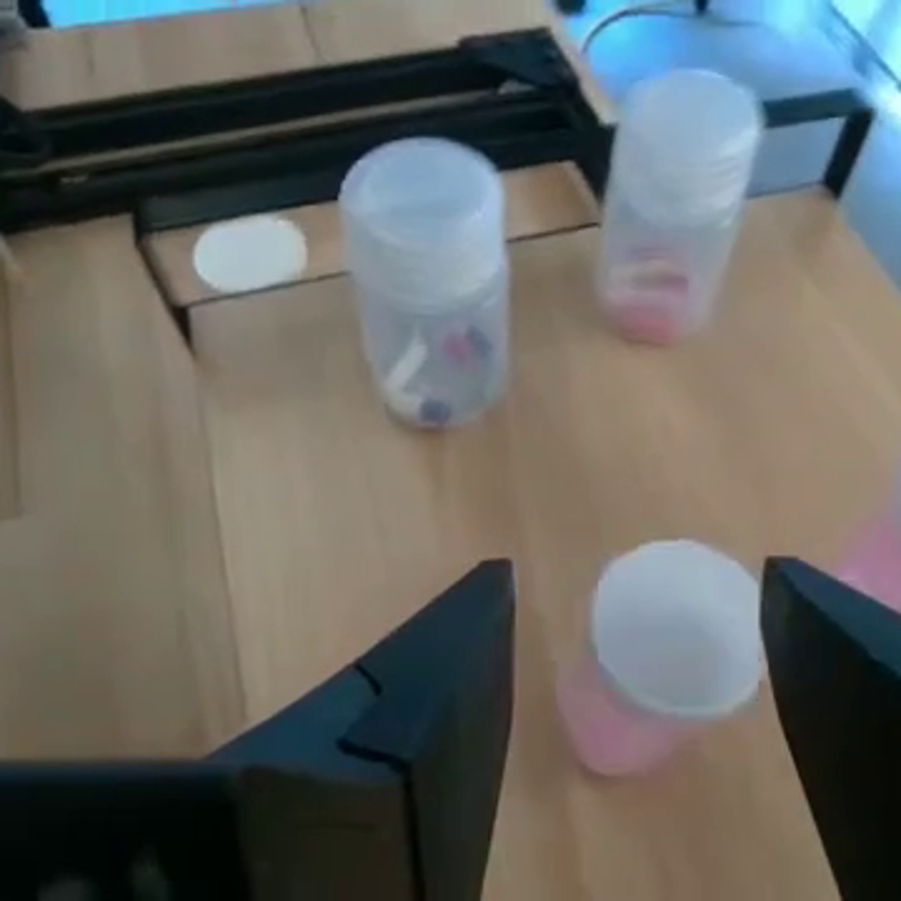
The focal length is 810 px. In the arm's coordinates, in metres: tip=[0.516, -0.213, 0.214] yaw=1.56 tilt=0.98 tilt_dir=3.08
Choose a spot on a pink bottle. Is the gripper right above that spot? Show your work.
Pink bottle: at (664, 656)
Going straight down, the gripper lands at: (644, 611)
Error right in the picture ≈ 0.002 m
Error up in the picture ≈ -0.007 m
Picture right, in the arm's axes = (cos(yaw), sin(yaw)) = (cos(1.56), sin(1.56)) = (0.011, 1.000)
Picture up, in the arm's axes = (-sin(yaw), cos(yaw)) = (-1.000, 0.011)
Move = error right × picture right + error up × picture up = 0.002 × (0.011, 1.000) + (-0.007) × (-1.000, 0.011) = (0.007, 0.002) m
New position = tip + move = (0.516, -0.213) + (0.007, 0.002) = (0.523, -0.211) m
Length of the move = √(0.007² + 0.002²) = 0.007 m
Lined up (within 0.02 m)? 0.007 < 0.02, so yes
